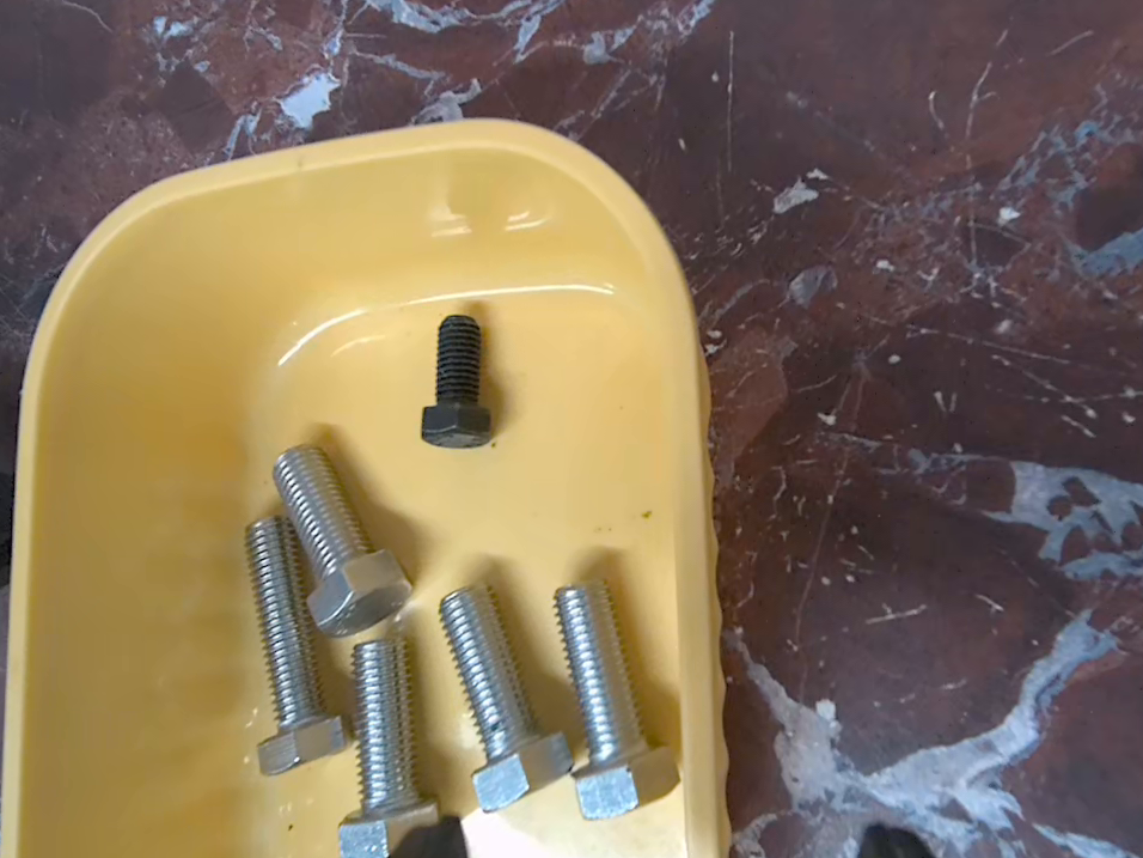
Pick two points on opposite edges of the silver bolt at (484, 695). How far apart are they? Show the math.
Physical span ≈ 4.9 cm
Edge pixels: (440, 605), (533, 792)
Span in pixels = √((533 - 440)² + (792 - 605)²) = 209 px
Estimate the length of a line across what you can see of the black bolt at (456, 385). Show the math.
Physical span ≈ 3.4 cm
Edge pixels: (456, 315), (456, 446)
Span in pixels = 446 - 315 = 131 px
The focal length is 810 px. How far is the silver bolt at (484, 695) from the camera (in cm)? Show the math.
Distance = focal length × physical span / span in pixels = 810 × 4.9 / 209 = 19.0 cm
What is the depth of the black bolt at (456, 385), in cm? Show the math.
Distance = focal length × physical span / span in pixels = 810 × 3.4 / 131 = 21.0 cm
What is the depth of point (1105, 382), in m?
0.18
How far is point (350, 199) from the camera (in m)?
0.18
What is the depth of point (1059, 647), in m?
0.18
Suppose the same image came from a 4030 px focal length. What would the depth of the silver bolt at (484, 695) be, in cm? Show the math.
Distance = focal length × physical span / span in pixels = 4030 × 4.9 / 209 = 94.5 cm
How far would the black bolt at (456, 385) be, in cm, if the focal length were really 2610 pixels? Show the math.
Distance = focal length × physical span / span in pixels = 2610 × 3.4 / 131 = 67.7 cm
